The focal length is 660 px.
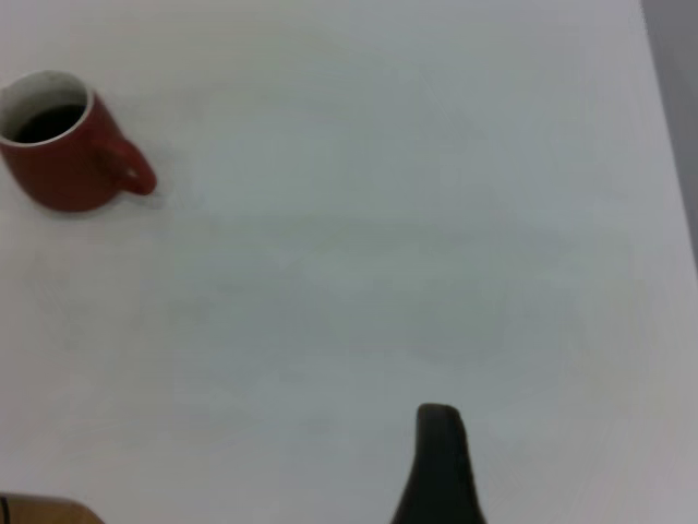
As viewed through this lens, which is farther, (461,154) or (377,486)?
(461,154)

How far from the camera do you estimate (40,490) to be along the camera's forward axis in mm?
448

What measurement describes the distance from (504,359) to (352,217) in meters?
0.169

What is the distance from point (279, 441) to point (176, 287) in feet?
0.491

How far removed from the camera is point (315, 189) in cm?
57.3

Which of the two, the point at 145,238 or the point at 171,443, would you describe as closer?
the point at 171,443

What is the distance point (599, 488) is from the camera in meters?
0.458

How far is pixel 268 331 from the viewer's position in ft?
1.667

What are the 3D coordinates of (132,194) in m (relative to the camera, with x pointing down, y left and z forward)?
(-0.062, 0.179, 0.567)

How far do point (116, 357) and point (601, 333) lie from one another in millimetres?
368

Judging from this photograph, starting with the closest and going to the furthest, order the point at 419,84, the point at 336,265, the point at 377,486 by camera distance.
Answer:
1. the point at 377,486
2. the point at 336,265
3. the point at 419,84

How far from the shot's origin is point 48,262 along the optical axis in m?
0.536

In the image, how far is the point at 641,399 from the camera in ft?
1.607

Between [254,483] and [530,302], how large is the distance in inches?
9.83

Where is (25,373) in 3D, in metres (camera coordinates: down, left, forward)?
(0.078, 0.231, 0.489)

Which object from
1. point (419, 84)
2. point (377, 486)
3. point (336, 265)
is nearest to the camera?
point (377, 486)

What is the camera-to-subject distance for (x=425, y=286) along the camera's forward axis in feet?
1.736

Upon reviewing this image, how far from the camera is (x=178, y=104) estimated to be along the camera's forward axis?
2.017 feet

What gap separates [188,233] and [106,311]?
90 millimetres

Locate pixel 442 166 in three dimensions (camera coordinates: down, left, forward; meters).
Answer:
(-0.090, -0.088, 0.587)

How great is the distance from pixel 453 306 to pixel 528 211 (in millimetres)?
115

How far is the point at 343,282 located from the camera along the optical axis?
1.738ft
